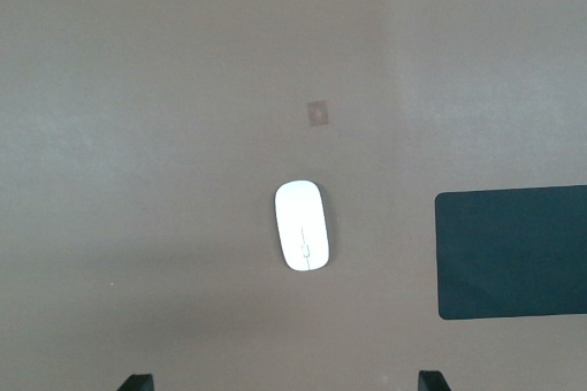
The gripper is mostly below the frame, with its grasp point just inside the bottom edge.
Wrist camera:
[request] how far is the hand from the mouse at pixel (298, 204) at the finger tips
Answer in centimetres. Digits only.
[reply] 38.7
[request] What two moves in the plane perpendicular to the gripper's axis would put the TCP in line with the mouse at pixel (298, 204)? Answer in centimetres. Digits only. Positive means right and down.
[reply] -1.2, -3.8
